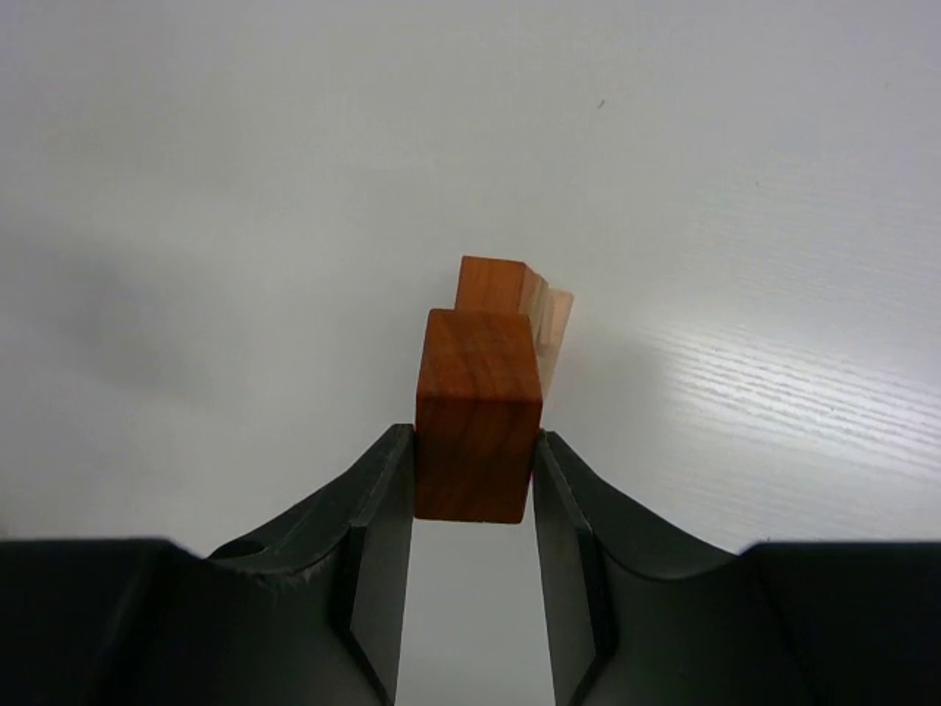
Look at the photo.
### The reddish-brown block @ (478, 408): how long, in centimeters? Digits only.
5.7

### I want to know how far the reddish-brown block @ (478, 408) is from the camera. Measure in centimeters. Digits only.
13.6

### teleop here, will the reddish-brown block @ (478, 408) fit between the pads at 4 cm open?
yes

